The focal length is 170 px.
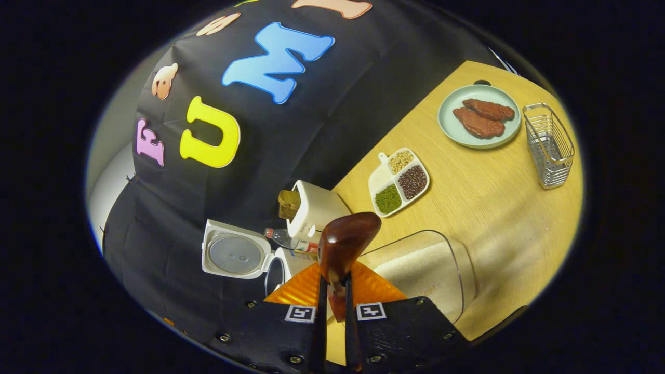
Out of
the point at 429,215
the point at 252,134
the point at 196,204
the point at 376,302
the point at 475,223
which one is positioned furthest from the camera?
the point at 196,204

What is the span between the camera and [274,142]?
562 mm

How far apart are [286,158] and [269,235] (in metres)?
0.346

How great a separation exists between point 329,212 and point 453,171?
29.9 cm

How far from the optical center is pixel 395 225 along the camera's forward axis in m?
0.350

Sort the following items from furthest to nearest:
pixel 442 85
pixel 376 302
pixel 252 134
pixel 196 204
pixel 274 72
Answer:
pixel 196 204 → pixel 252 134 → pixel 274 72 → pixel 442 85 → pixel 376 302

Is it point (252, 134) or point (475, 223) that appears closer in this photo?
point (475, 223)

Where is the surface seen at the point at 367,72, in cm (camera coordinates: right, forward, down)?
(10.5, 40.5, -43.2)

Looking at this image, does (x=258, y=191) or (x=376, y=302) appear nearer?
(x=376, y=302)

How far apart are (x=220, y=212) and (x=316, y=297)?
873 mm

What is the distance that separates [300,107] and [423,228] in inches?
20.85

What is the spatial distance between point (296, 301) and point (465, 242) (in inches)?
10.34

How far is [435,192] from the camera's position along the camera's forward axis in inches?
11.48

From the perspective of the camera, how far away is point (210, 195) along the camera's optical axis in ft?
2.161

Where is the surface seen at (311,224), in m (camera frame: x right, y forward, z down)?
(-0.054, 0.387, 0.090)

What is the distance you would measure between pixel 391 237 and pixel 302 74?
1.939 ft

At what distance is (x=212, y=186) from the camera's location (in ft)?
2.090

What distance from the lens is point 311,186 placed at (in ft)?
1.699

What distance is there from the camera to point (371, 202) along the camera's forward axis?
1.494ft

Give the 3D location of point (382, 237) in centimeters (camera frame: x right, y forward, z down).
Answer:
(11.1, 36.9, 12.4)

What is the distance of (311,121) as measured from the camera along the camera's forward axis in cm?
52.4

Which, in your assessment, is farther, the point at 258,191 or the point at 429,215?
the point at 258,191

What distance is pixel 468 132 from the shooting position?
24.1 cm
